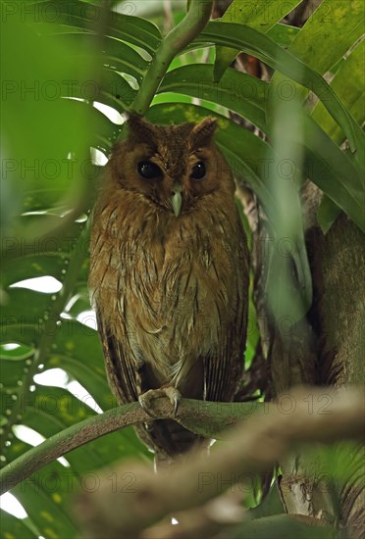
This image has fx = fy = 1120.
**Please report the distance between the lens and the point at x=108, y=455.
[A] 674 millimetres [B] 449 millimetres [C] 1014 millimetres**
[C] 1014 millimetres

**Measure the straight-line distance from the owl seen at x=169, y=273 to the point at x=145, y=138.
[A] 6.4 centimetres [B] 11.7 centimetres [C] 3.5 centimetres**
[B] 11.7 centimetres

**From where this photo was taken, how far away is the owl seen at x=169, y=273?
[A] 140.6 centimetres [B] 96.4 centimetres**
[B] 96.4 centimetres

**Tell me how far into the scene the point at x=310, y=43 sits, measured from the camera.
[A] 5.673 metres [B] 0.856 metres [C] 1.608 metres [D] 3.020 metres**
[B] 0.856 metres

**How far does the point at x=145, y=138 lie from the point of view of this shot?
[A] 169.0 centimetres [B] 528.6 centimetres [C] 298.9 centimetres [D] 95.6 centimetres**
[D] 95.6 centimetres

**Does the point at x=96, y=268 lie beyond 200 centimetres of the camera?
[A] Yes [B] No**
[B] No

